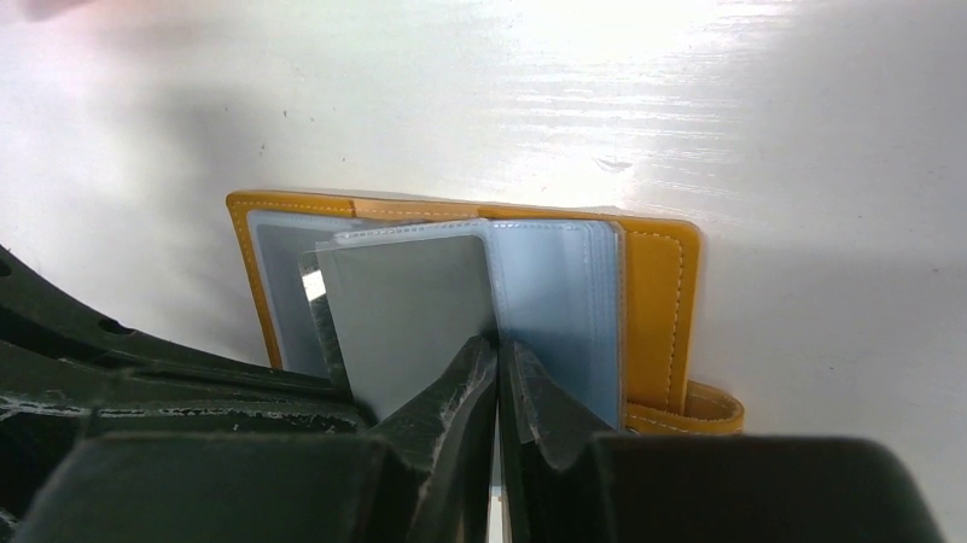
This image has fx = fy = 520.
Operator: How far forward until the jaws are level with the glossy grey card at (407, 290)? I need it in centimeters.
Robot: Approx. 1.5 cm
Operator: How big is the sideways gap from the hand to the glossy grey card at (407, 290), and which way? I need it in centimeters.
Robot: Left by 2.7 cm
